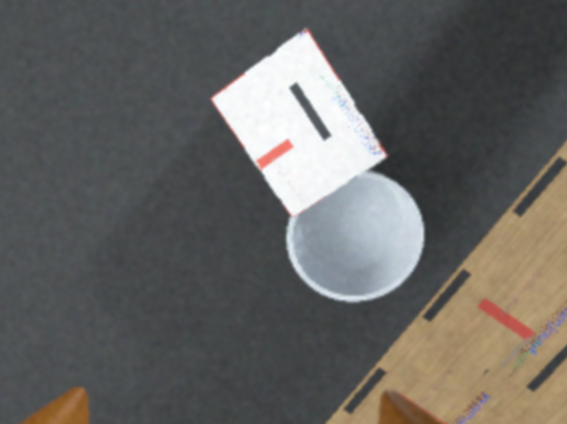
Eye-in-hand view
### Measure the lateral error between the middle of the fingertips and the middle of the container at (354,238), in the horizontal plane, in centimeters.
7.3

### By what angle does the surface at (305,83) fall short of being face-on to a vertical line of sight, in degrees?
0

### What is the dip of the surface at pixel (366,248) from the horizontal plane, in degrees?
0

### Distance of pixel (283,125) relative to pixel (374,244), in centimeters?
18.8

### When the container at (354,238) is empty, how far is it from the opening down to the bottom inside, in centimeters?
4.5

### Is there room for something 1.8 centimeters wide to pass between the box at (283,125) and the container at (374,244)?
no

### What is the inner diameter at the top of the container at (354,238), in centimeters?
8.7

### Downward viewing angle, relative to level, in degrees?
76

